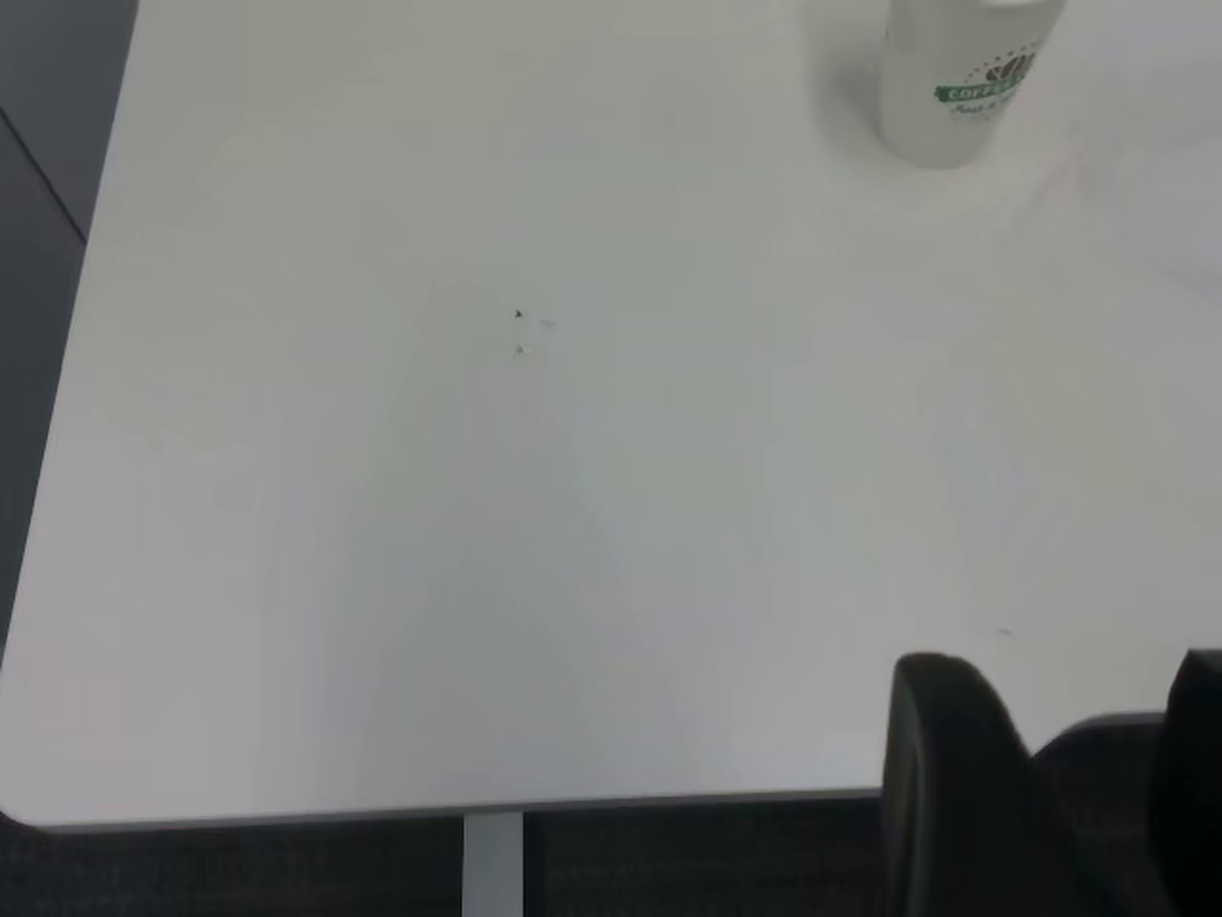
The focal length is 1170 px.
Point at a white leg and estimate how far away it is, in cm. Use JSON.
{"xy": [491, 868], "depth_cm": 115.4}
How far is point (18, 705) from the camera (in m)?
0.493
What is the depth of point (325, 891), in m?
1.208
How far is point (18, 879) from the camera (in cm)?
123.0
